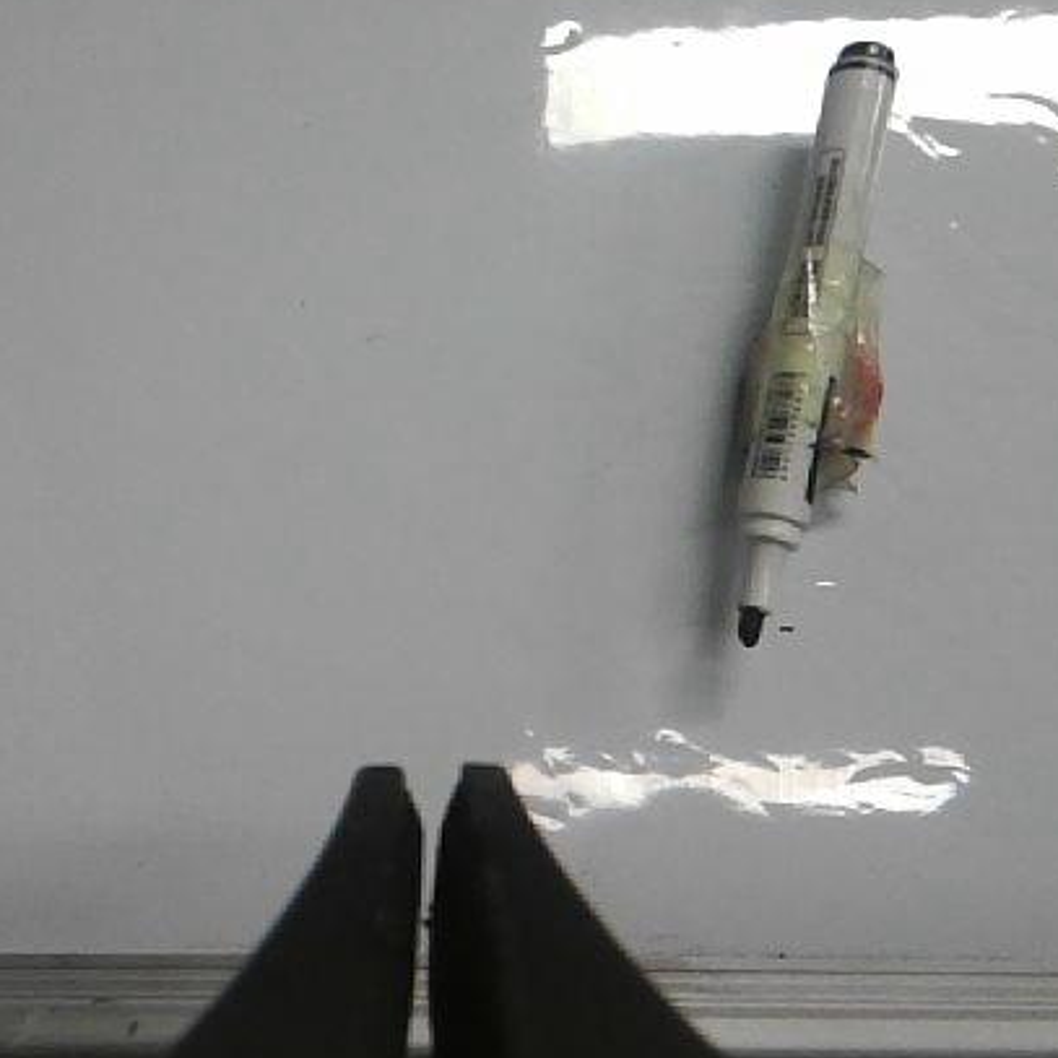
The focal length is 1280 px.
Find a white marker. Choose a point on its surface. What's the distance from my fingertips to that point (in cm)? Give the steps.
Where the fingertips would meet: pixel (425, 858), depth ≈ 11.6 cm
White marker: pixel (799, 378), depth ≈ 26.4 cm
Ahead = object depth - fingertip depth = 26.4 - 11.6 = 14.8 cm
Right of the fingertips ≈ 7.6 cm
Down from the fingertips ≈ -5.7 cm
Straight-line distance = √(ahead² + right² + down²) = √(14.8² + 7.6² + (-5.7)²) = 17.6 cm
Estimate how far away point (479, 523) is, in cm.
28.1
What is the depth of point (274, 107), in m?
0.309
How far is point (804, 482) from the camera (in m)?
0.261
